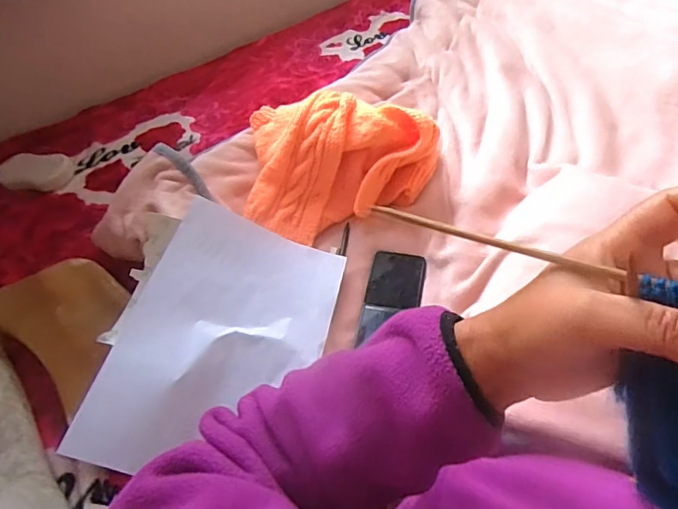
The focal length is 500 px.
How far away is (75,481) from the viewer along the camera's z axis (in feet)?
1.87

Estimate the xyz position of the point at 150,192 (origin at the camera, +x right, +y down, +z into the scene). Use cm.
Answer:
(-25.4, -8.8, 68.1)

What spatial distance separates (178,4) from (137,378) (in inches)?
37.17

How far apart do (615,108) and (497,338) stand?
0.76 metres

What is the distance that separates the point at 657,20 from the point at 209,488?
118.6cm

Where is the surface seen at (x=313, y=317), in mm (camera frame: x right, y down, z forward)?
(-29, 72, 614)

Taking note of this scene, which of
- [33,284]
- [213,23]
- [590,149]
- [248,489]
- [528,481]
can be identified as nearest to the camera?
[248,489]

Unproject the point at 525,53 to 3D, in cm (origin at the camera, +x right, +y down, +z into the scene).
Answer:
(37.2, -40.0, 92.0)

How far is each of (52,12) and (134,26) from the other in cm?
25.1

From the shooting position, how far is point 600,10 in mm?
1008

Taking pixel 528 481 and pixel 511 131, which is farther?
pixel 511 131

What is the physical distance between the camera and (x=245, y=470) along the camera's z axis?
305 millimetres

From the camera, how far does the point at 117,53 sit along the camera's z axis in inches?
44.70

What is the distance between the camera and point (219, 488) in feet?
0.93

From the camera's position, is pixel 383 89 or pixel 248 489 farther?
pixel 383 89

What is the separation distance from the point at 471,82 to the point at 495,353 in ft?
2.50

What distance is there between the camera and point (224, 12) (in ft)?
4.06

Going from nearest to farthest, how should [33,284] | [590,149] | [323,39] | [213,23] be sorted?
[33,284], [590,149], [323,39], [213,23]

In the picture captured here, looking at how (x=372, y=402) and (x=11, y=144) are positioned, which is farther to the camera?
(x=11, y=144)

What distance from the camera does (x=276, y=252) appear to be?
2.108 ft

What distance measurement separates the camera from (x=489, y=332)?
25.8cm

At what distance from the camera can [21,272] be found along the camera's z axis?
742 mm

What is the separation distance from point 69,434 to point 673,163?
86.2cm
